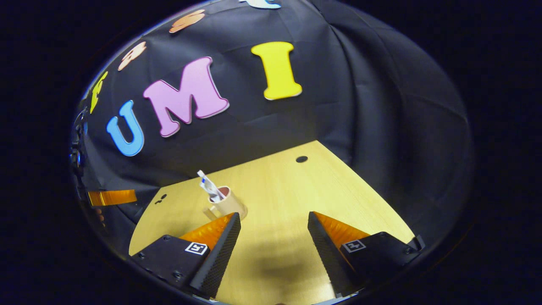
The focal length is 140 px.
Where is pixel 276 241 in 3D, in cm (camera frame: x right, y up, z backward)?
(1.3, -24.2, -27.8)

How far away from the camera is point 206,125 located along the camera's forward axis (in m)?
0.539

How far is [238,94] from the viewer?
1.634 feet

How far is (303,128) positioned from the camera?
65.3 centimetres

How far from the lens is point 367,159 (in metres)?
0.547

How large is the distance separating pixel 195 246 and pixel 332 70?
2.483 feet

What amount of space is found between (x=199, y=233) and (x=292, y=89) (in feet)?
2.016

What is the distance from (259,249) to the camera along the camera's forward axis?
0.266 m

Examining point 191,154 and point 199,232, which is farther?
point 191,154

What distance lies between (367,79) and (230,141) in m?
0.714

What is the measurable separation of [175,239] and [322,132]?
738mm

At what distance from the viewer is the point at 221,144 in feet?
2.030

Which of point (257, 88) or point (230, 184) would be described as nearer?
point (257, 88)

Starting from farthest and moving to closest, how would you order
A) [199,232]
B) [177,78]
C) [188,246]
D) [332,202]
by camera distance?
[177,78] → [332,202] → [199,232] → [188,246]

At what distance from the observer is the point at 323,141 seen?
71.0 cm

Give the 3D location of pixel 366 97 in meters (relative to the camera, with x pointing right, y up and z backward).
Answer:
(0.412, 0.290, -0.434)

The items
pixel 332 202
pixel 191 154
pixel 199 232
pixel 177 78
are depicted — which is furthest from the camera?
pixel 191 154

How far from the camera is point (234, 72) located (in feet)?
1.446

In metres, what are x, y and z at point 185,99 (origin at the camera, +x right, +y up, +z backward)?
(-0.363, 0.270, -0.441)

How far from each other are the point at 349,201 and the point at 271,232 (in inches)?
9.20

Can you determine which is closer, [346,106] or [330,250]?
[330,250]

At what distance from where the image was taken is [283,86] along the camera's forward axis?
0.511m

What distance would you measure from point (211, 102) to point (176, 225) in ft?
1.993
